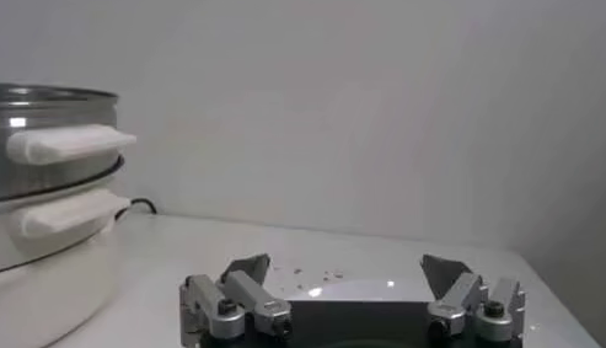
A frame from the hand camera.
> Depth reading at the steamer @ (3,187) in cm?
Relative to the camera, the steamer @ (3,187) sits at a depth of 31.0 cm.
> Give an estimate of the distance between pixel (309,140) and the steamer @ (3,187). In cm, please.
A straight line from pixel (309,140) to the steamer @ (3,187) would be 42.4 cm long.
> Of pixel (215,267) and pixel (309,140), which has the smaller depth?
Between pixel (215,267) and pixel (309,140), the one closer to the camera is pixel (215,267).
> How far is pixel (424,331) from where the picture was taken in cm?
Pixel (424,331) appears at a camera distance of 14.9 cm.
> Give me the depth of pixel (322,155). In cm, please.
Pixel (322,155) sits 66.0 cm from the camera.
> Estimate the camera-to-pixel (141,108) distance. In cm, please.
The distance between the lens and pixel (141,108) is 70.0 cm.
